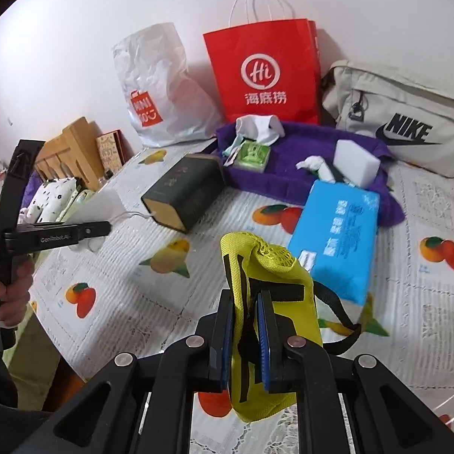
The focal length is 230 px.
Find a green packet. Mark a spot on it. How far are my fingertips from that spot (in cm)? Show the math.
Where the fingertips would meet: pixel (247, 301), depth ≈ 12.9 cm
Green packet: pixel (254, 155), depth ≈ 38.6 cm
Ahead = object depth - fingertip depth = 38.6 - 12.9 = 25.7 cm
Right of the fingertips ≈ 1.5 cm
Down from the fingertips ≈ -18.1 cm
Distance = √(ahead² + right² + down²) = √(25.7² + 1.5² + (-18.1)²) = 31.5 cm
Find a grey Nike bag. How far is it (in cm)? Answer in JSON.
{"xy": [428, 127], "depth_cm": 29.3}
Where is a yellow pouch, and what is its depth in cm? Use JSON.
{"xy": [256, 266], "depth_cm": 13.0}
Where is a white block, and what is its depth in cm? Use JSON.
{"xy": [357, 165], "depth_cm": 30.8}
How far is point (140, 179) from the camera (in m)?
0.486
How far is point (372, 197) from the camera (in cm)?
24.5
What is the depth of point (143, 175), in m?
0.495
